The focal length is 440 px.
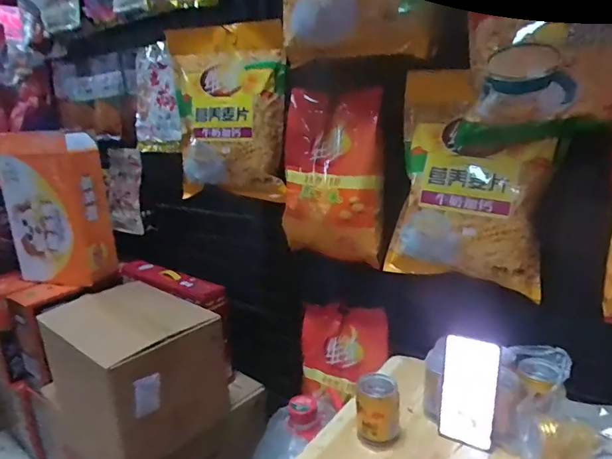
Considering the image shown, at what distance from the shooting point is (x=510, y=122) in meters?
0.649

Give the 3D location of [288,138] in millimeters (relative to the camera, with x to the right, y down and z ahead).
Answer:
(-38, -195, 941)

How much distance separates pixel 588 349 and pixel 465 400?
0.243m

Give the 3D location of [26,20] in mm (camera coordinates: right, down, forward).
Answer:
(-828, -620, 1296)

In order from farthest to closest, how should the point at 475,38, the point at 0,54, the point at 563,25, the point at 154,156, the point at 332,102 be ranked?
the point at 0,54 → the point at 154,156 → the point at 332,102 → the point at 475,38 → the point at 563,25

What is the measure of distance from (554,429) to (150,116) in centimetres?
106.2

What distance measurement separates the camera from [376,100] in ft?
2.779

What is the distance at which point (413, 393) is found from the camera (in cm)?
77.3

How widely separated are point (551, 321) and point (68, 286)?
127.6 cm

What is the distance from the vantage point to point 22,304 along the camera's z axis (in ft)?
4.170

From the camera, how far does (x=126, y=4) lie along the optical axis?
1.079m

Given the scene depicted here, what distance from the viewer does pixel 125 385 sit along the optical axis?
2.764 feet

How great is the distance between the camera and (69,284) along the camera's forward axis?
51.83 inches

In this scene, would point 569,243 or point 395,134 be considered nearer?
point 569,243

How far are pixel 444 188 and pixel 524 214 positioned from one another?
0.134m

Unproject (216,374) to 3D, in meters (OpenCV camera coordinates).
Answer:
(-0.203, 0.327, 0.986)

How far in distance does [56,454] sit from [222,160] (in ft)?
3.637

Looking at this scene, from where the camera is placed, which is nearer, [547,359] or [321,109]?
[547,359]

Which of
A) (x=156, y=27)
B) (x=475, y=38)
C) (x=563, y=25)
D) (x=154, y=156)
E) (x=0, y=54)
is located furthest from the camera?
(x=0, y=54)

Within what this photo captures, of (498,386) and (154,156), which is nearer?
(498,386)

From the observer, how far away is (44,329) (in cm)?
121.7

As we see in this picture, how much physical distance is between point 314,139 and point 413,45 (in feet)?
0.892

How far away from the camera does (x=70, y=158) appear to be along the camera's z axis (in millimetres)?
1142
